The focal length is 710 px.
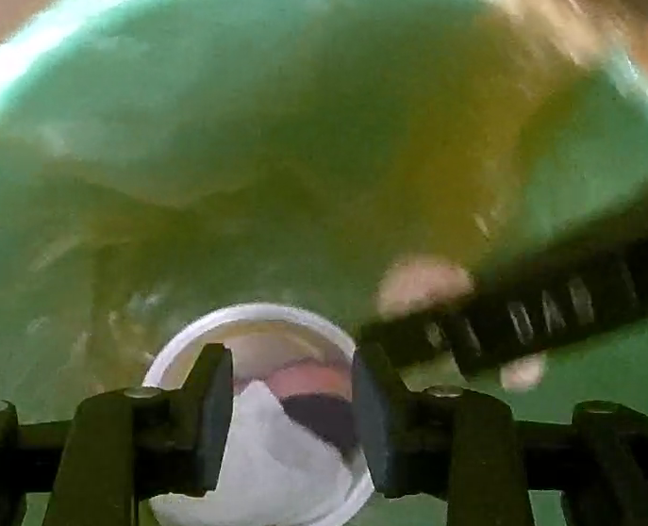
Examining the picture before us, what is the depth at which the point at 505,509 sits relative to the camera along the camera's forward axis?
0.075 meters

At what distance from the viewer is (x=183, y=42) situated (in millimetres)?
232

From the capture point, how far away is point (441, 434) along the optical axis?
0.103 meters

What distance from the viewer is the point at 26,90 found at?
0.212m

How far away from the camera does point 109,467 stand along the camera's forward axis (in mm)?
82

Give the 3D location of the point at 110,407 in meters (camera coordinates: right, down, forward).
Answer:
(-0.030, 0.021, 0.095)

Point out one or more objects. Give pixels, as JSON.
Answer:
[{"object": "crumpled white tissue", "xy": [274, 459]}, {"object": "white cup", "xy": [265, 520]}, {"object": "green trash bin", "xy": [190, 153]}]

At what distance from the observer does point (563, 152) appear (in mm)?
255

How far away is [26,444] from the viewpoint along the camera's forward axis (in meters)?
0.090

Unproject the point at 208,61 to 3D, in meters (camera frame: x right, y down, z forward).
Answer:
(-0.041, -0.071, 0.241)

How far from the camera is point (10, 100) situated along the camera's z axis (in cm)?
21.0
